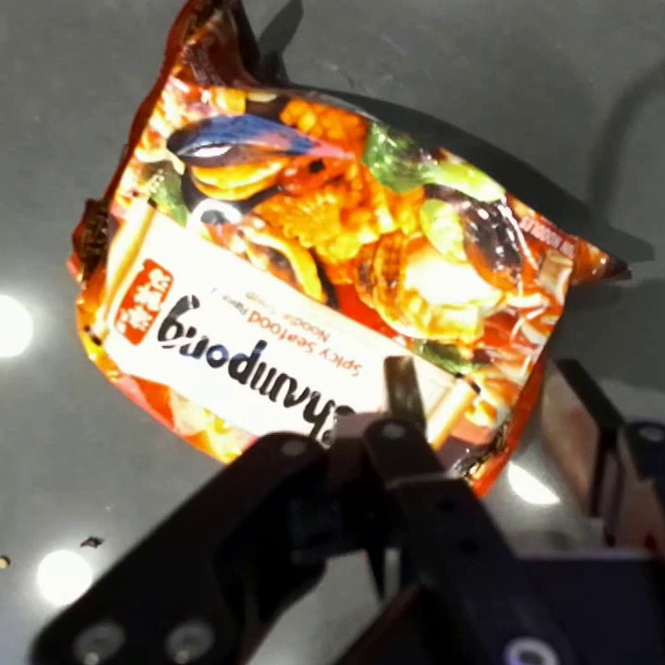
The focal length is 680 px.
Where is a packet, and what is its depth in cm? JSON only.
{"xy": [299, 247], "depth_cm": 21.6}
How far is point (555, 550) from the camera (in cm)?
26.0
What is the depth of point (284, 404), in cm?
21.8
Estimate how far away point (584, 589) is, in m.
0.09
